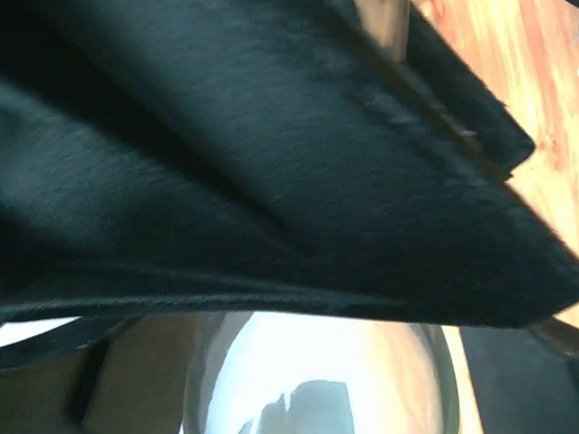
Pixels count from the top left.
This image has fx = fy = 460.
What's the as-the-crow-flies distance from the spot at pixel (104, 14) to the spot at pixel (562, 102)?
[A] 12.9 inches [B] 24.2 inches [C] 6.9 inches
[A] 12.9 inches
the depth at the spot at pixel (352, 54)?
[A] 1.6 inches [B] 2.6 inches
[A] 1.6 inches
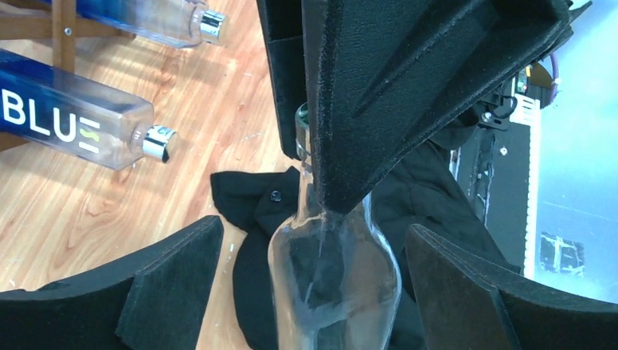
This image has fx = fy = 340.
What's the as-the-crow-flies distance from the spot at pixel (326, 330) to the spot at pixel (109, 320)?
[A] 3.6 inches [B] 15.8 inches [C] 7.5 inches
[A] 3.6 inches
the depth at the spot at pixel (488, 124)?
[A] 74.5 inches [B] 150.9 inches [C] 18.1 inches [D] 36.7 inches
[C] 18.1 inches
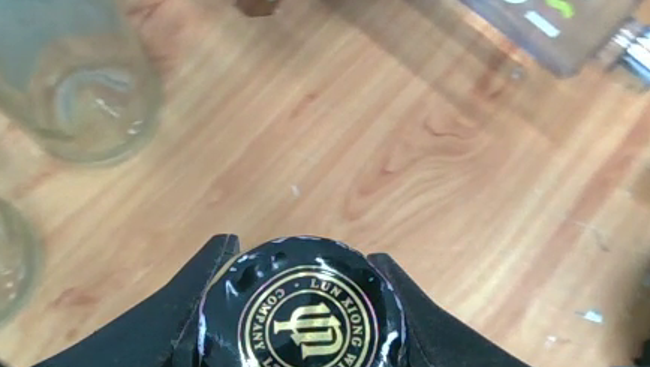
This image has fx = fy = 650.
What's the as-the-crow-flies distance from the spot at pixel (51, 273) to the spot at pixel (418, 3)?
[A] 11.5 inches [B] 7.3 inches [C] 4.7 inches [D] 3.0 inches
[A] 11.5 inches
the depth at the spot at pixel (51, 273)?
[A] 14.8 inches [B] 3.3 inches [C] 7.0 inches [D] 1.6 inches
[A] 14.8 inches
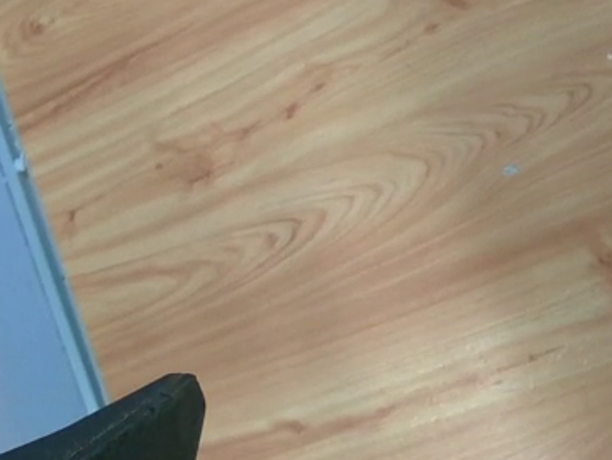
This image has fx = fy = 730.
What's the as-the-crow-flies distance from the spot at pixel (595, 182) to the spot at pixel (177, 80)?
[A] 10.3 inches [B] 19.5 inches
[A] 10.3 inches
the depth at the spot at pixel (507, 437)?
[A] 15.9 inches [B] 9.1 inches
[A] 15.9 inches
